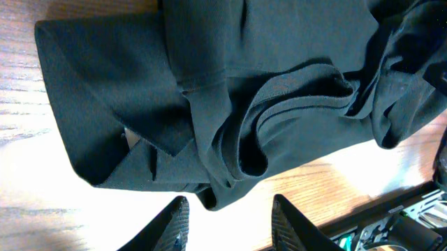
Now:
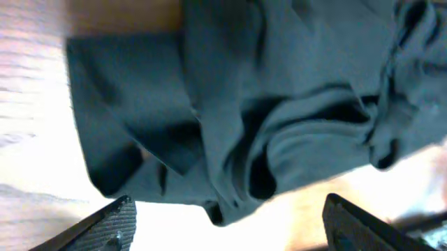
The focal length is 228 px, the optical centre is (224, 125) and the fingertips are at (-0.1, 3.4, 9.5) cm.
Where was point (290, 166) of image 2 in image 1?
[278, 146]
